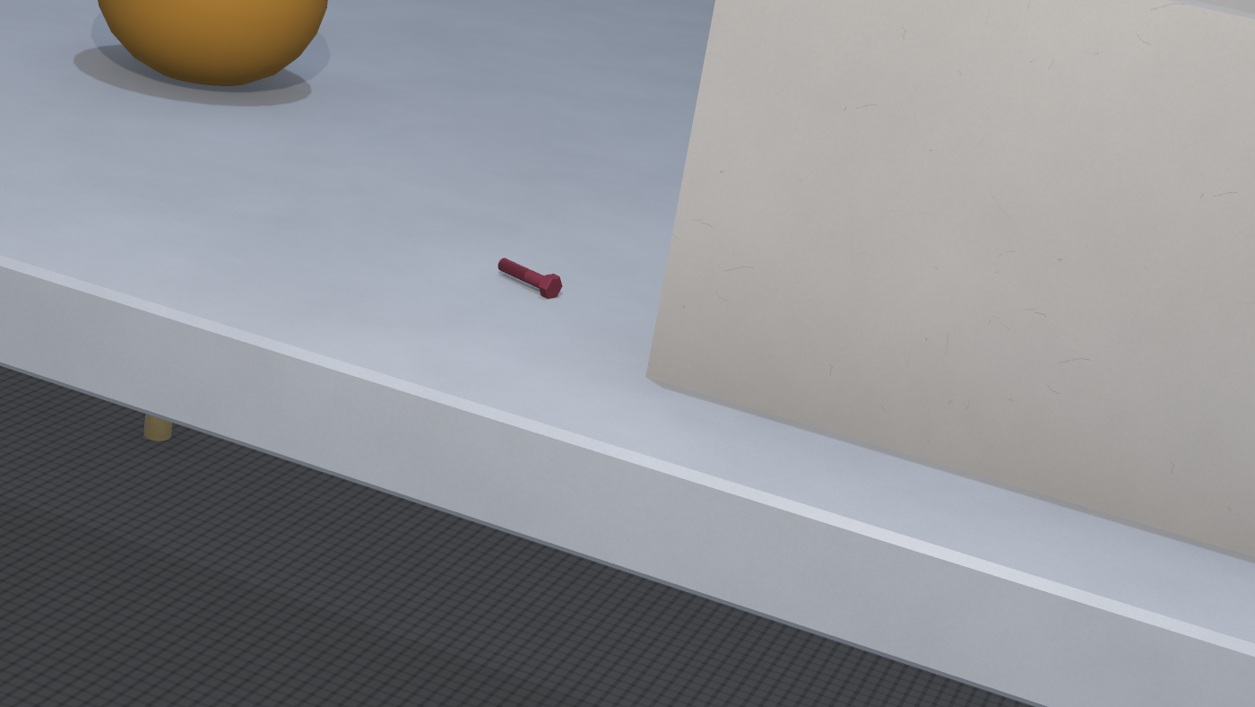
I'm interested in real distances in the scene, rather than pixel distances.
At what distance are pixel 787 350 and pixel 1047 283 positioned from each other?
6.6cm

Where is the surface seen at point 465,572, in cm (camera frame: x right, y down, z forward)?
(-15.5, 21.1, 188.9)

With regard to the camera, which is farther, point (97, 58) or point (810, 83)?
point (97, 58)

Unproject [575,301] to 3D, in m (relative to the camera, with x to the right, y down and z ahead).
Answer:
(-0.014, -0.014, 0.551)

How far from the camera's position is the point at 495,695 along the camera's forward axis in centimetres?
168.1

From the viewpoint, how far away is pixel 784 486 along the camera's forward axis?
0.450 m

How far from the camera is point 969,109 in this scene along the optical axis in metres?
0.456

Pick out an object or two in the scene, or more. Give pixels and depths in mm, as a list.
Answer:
- bolt (532,278): 552 mm

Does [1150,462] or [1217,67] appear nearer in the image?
[1217,67]

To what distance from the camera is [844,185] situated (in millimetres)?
471

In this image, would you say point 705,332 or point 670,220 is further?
point 670,220

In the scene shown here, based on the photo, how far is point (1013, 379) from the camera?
1.537 feet

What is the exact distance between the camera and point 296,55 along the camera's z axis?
0.708 metres

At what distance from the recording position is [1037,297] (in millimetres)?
461

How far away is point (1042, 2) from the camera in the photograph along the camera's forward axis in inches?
17.46

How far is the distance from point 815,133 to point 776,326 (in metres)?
0.049

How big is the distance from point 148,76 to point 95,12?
10.3 cm

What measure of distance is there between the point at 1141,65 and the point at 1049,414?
0.279 ft
